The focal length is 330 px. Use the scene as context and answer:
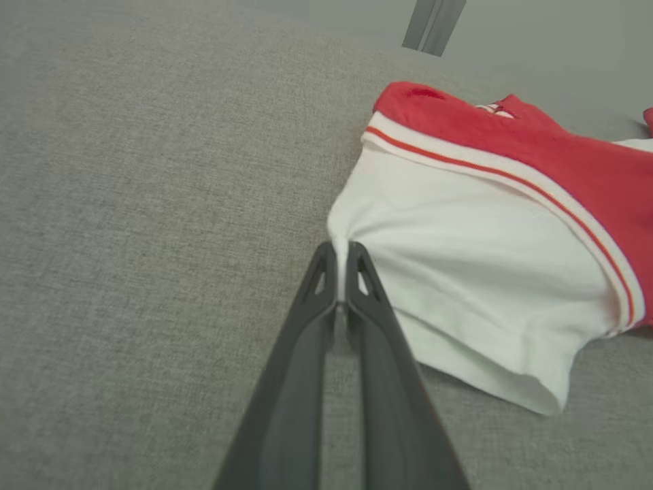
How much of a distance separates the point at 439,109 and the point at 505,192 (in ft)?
0.196

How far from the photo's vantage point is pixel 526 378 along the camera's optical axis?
0.431ft

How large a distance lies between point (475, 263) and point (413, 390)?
0.308ft

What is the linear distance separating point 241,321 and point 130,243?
57 mm

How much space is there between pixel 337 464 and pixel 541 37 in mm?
745

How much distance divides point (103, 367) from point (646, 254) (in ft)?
0.797

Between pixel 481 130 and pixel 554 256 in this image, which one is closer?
pixel 554 256

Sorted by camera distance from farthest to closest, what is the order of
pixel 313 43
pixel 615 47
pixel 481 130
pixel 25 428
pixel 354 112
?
pixel 615 47, pixel 313 43, pixel 354 112, pixel 481 130, pixel 25 428

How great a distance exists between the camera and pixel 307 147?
0.186 metres

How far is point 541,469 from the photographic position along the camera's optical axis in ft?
0.397

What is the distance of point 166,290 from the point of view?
5.06 inches

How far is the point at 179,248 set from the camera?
13.8 cm

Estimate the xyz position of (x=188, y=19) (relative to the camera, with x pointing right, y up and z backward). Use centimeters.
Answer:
(-11.0, 18.0, -25.4)

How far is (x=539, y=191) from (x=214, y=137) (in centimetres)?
17.2

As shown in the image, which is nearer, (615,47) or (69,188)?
(69,188)

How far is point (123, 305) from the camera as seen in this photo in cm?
12.3

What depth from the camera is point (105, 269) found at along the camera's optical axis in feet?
0.420

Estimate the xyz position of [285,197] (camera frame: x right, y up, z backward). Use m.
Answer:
(-0.020, 0.024, -0.163)

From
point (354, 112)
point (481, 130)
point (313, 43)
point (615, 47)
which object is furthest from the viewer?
point (615, 47)

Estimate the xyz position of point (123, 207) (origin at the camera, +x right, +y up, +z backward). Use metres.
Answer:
(-0.088, 0.016, -0.143)

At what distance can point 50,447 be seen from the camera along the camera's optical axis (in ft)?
0.325

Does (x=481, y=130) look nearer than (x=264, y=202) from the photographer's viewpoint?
No

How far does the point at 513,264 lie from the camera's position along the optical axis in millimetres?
141
